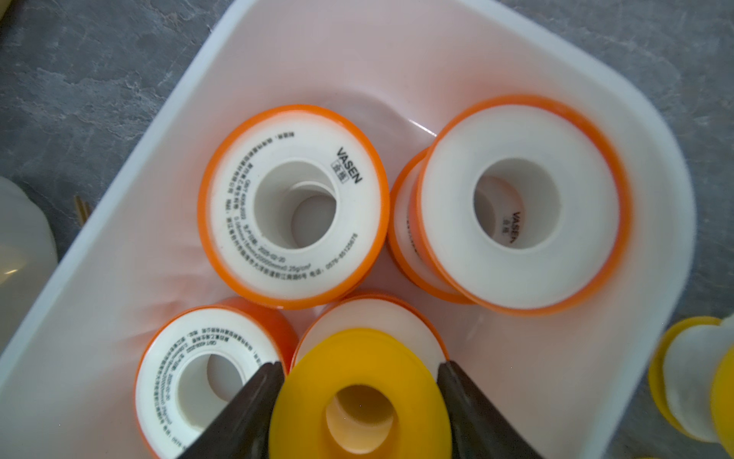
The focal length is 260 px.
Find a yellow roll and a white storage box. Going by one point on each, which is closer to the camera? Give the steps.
Yellow roll: at (360, 357), depth ~ 7.8 cm
White storage box: at (391, 62), depth ~ 11.7 cm
Compare the depths: 7.8 < 11.7
Closer to the camera: yellow roll
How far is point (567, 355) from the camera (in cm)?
8.5
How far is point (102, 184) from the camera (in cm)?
15.6
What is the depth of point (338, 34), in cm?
11.1
